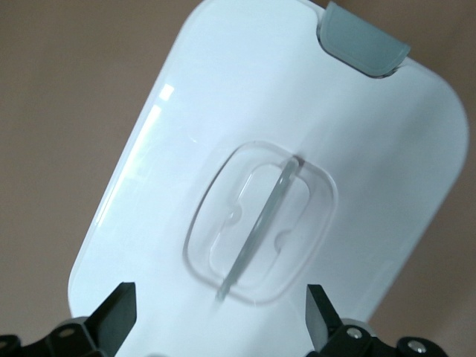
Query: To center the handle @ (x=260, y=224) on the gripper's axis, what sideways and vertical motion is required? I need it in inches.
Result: right 1.0in, then up 0.9in
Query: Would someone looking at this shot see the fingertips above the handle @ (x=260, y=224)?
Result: no
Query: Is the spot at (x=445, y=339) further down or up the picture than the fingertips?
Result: down
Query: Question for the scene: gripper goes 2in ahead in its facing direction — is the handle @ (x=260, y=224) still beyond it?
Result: yes
